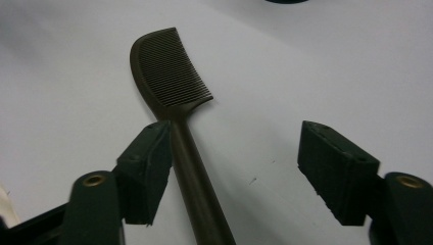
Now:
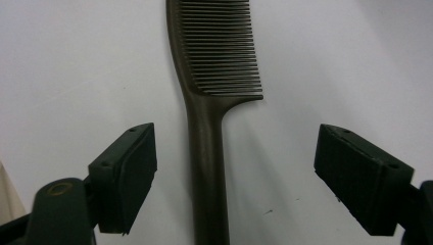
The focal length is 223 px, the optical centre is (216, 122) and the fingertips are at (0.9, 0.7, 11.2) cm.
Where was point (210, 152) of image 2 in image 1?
[182, 146]
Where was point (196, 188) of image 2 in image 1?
[179, 177]
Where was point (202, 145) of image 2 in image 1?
[174, 142]
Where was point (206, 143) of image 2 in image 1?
[177, 140]
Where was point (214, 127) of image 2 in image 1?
[182, 126]
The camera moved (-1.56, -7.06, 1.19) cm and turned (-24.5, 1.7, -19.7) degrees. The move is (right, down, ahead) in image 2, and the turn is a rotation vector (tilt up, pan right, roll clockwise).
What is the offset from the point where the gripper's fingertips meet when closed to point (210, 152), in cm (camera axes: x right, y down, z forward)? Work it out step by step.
In image 1: (182, 146)
Lens distortion: small
With the camera's turn undone = (182, 146) rotated by (24.5, -1.7, 19.7) degrees = (184, 34)
Disparity in y = 34 - 152 = -118 px
Pixels from centre = 34 - 122 = -88 px
Depth = (focal length × move down - pixels from centre × move ahead) / disparity = (223 × (-7.06) - (-88) × 1.19) / (-118) = (-1574.38 - (-104.72)) / (-118) = -1469.66 / (-118) = 12.5 cm
Right of the camera = (x - centre x) × depth / focal length = (210 - 216) × 12.5 / 223 = -0.3 cm
Down from the camera = (y - centre y) × depth / focal length = (152 - 122) × 12.5 / 223 = 1.7 cm
Offset = (right, down, depth) - fingertips = (-0.3, 1.7, 12.5) - (0.9, 0.7, 11.2) = (-1.2, 1.0, 1.3) cm
Between the fingers? maybe
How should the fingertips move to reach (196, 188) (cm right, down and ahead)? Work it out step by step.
In image 1: (179, 177)
Lens distortion: small
With the camera's turn undone = (179, 177) rotated by (24.5, -1.7, 19.7) degrees = (172, 65)
Disparity in y = 65 - 188 = -123 px
Pixels from centre = 65 - 122 = -57 px
Depth = (focal length × move down - pixels from centre × move ahead) / disparity = (223 × (-7.06) - (-57) × 1.19) / (-123) = (-1574.38 - (-67.83)) / (-123) = -1506.55 / (-123) = 12.2 cm
Right of the camera = (x - centre x) × depth / focal length = (196 - 216) × 12.2 / 223 = -1.1 cm
Down from the camera = (y - centre y) × depth / focal length = (188 - 122) × 12.2 / 223 = 3.6 cm
Offset = (right, down, depth) - fingertips = (-1.1, 3.6, 12.2) - (0.9, 0.7, 11.2) = (-2.0, 2.9, 1.0) cm
Between the fingers? no
